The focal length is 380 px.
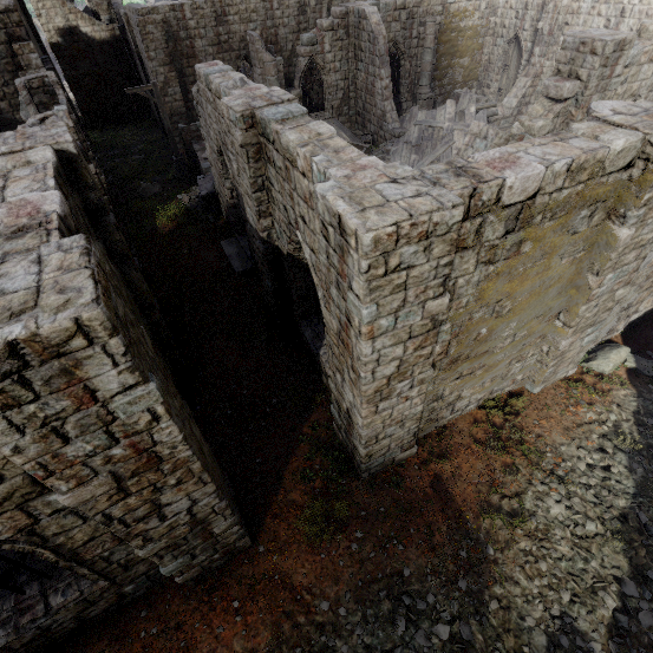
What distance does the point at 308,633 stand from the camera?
21.2ft

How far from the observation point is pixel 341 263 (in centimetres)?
471

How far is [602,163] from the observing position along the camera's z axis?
522 cm

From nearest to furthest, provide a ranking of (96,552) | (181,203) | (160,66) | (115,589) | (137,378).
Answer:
(137,378) → (96,552) → (115,589) → (181,203) → (160,66)

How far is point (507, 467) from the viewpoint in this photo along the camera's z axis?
810cm

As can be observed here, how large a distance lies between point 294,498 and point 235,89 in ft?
30.3

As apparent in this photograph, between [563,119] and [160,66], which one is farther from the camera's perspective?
[160,66]

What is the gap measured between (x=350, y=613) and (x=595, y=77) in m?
14.3

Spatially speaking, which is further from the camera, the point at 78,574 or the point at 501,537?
the point at 501,537

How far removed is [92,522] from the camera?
199 inches

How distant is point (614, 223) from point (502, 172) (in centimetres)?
288

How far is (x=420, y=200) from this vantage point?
4.22 metres

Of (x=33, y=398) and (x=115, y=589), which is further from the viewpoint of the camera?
(x=115, y=589)

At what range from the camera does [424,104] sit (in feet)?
78.3

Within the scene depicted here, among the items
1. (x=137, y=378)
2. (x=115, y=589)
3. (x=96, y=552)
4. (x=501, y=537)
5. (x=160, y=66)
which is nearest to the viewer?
(x=137, y=378)

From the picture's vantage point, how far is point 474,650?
616cm

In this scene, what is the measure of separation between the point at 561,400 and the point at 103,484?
30.7 feet

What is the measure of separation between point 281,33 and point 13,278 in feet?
83.3

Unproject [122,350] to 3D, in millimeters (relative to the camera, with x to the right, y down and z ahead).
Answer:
(-1768, 196, 3258)

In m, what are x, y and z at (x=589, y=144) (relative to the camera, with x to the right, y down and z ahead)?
(3.64, -2.52, 5.17)

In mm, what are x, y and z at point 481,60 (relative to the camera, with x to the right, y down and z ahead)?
(10264, -17665, 24476)

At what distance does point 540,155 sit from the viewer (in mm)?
5003

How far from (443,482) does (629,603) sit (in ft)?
10.6
